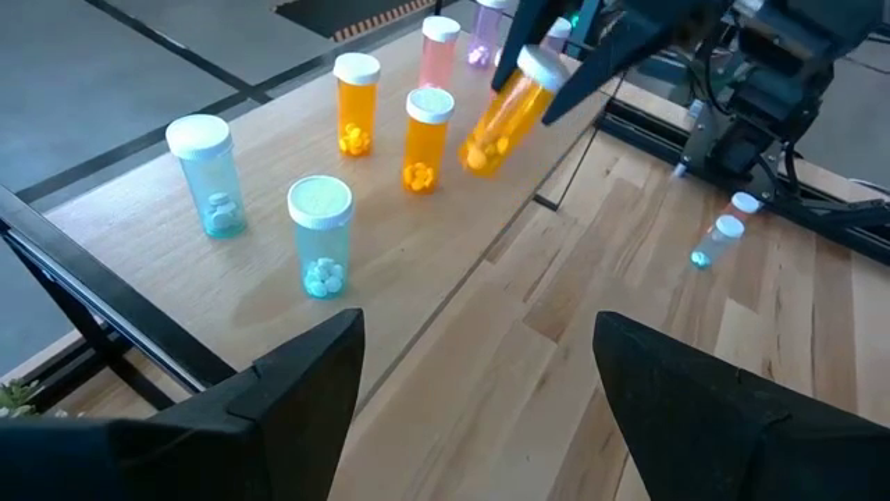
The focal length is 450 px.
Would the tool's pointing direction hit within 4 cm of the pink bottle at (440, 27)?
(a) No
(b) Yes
a

